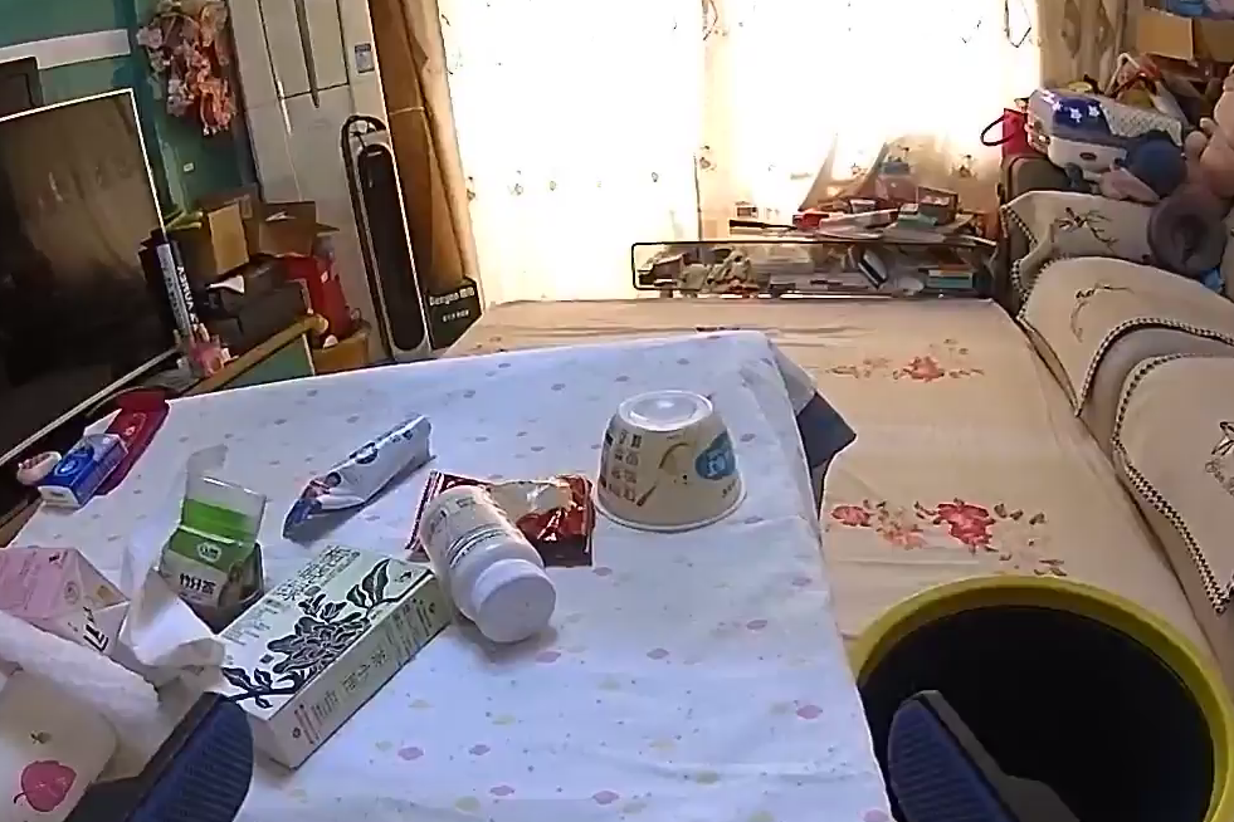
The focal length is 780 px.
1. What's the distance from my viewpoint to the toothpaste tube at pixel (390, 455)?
Approximately 51 cm.
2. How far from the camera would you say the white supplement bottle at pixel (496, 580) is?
Around 35 cm.
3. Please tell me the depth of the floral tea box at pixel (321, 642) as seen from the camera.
Around 33 cm.
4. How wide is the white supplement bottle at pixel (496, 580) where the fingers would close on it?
4 cm, roughly.
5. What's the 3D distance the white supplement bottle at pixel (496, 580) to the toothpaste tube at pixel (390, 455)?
Close to 19 cm.
